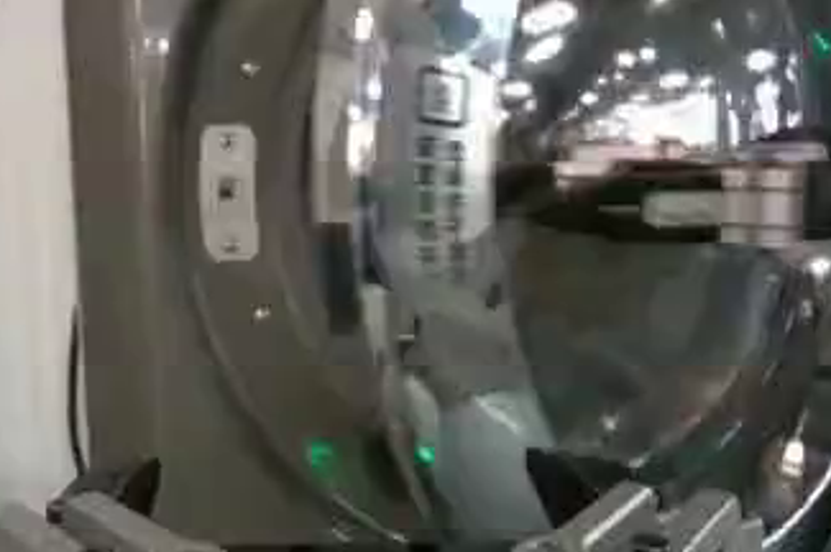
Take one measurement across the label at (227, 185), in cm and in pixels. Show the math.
Real size ≈ 8.4 cm
Edges: (226, 125), (230, 261)
Size in pixels = sqrt((230 - 226)^2 + (261 - 125)^2) = 136 px
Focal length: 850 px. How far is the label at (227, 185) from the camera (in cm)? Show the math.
Distance from the camera = focal length * real size / size in pixels = 850 * 8.4 / 136 = 52.5 cm
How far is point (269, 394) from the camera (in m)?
0.53
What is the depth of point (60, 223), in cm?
121.4
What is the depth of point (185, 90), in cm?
50.7
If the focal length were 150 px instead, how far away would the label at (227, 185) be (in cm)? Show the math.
Distance from the camera = focal length * real size / size in pixels = 150 * 8.4 / 136 = 9.3 cm
